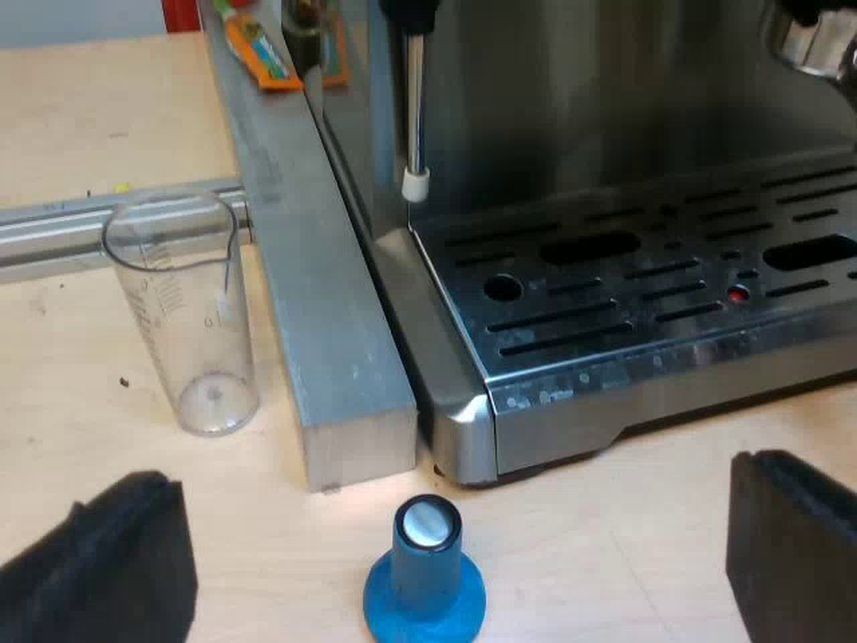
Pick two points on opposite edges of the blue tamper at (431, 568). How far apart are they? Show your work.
Physical span ≈ 4.4 cm
Opposite edges: (371, 568), (477, 568)
Span in the image = 477 - 371 = 106 px
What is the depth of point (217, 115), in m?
0.58
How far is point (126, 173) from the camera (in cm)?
53.2
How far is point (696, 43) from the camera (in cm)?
40.2
